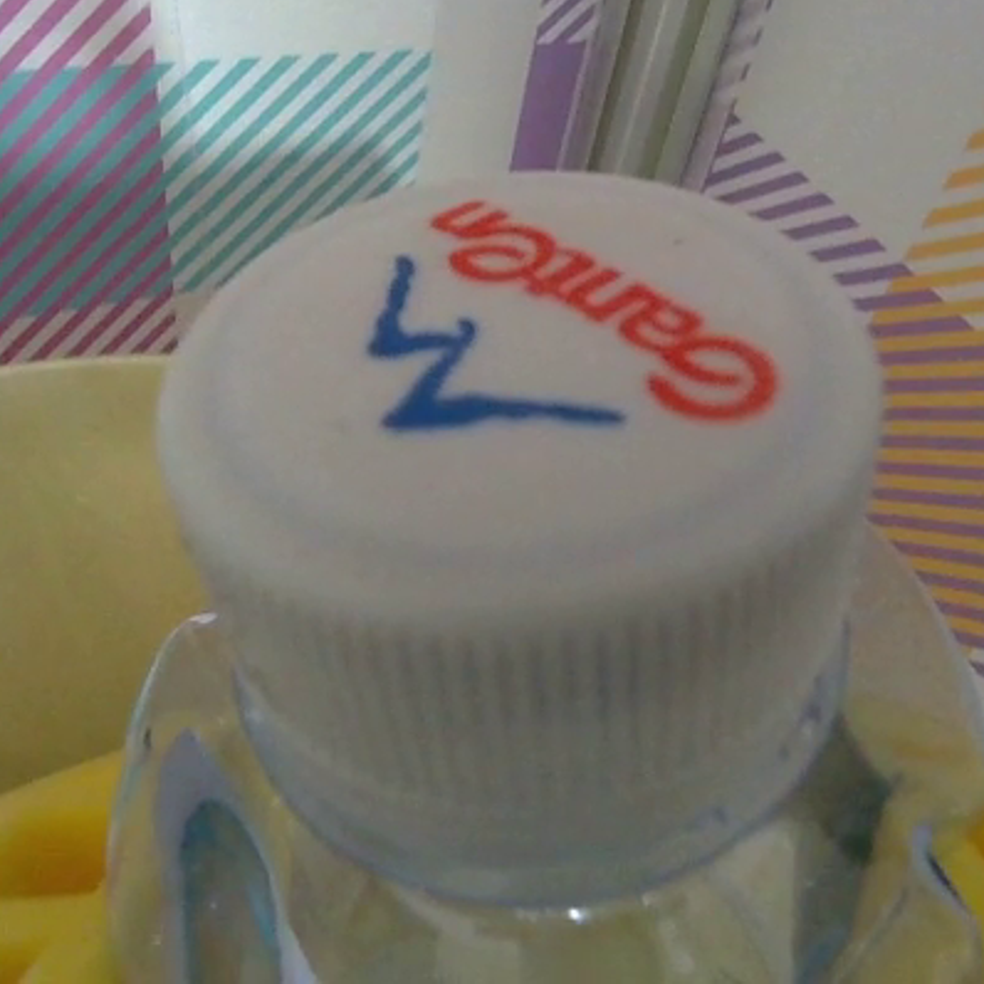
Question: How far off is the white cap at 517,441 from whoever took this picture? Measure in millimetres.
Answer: About 61 millimetres

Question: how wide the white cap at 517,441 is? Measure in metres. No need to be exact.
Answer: About 0.04 metres

